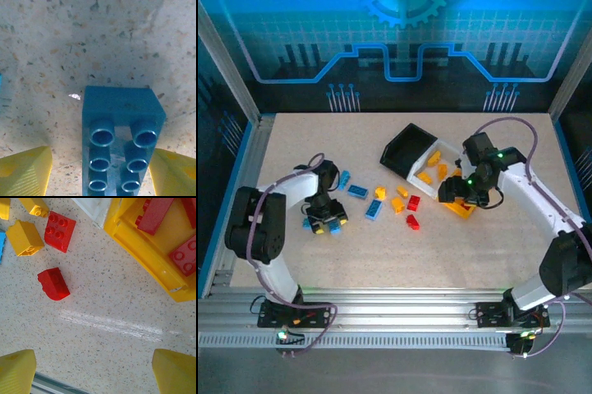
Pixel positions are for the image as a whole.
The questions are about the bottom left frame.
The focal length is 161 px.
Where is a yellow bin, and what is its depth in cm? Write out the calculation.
Position in the image: (144, 251)
Edges: (144, 268), (189, 223)
Apparent span = √((189 − 144)² + (268 − 223)²) = 64 px
Physical span ≈ 7.0 cm
Distance = focal length × physical span / apparent span = 161 × 7.0 / 64 = 17.6 cm
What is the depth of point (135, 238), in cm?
16.1
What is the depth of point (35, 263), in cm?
26.6
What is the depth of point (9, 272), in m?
0.29
